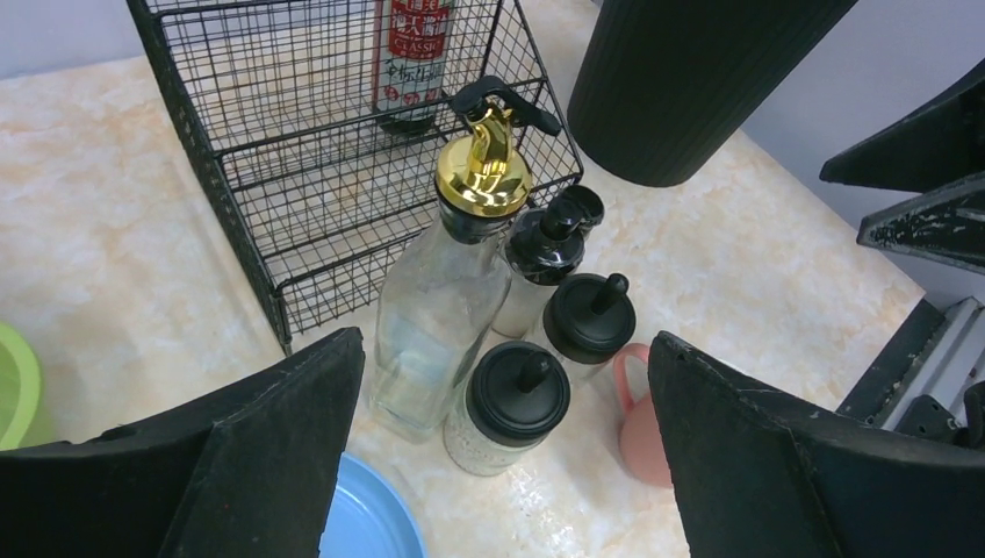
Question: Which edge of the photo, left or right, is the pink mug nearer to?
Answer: right

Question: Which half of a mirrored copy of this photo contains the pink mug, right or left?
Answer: left

